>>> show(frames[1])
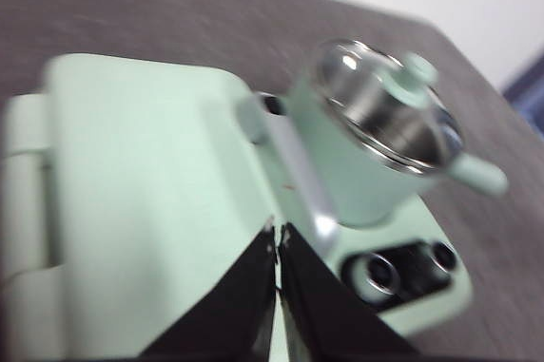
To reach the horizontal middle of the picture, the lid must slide left.
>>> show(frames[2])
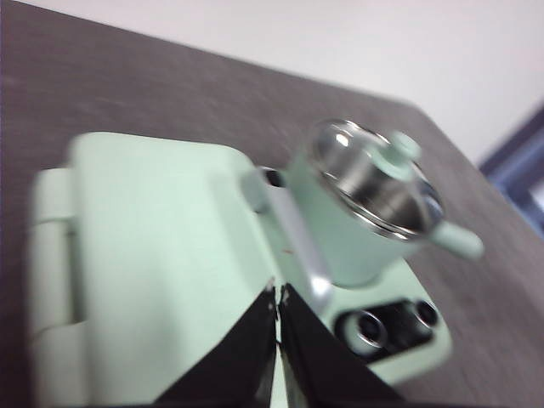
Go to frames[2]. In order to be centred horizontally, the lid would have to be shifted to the left.
